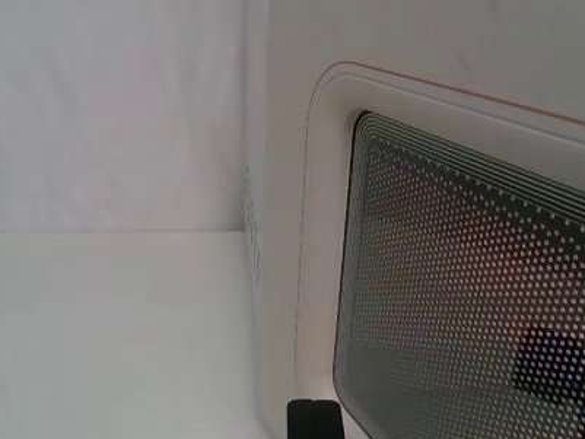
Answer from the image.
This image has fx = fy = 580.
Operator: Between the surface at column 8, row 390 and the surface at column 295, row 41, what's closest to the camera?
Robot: surface at column 295, row 41
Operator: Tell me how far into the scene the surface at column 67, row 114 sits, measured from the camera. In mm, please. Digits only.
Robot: 518
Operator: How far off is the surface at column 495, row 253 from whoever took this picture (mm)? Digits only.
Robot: 161
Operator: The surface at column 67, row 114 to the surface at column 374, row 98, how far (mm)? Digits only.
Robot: 407
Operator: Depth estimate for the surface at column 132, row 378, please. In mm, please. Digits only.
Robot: 363
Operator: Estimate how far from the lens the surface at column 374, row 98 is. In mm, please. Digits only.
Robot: 188
